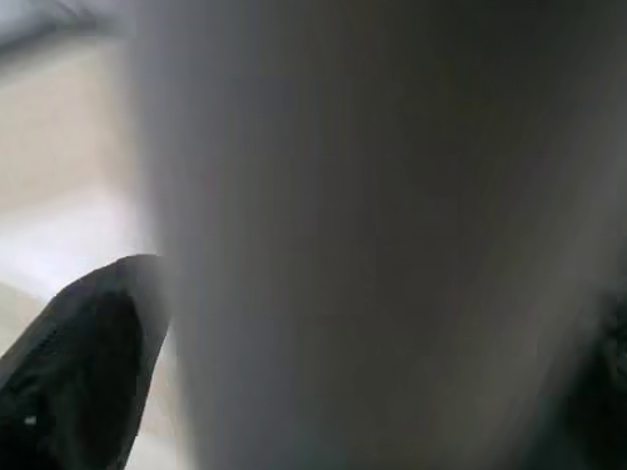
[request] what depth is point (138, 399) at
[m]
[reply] 0.087 m or so.
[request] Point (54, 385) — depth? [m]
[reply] Its depth is about 0.061 m.
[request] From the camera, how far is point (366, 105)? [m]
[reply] That's 0.084 m.
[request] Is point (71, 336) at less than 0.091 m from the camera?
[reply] yes
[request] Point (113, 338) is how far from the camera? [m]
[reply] Depth: 0.076 m.
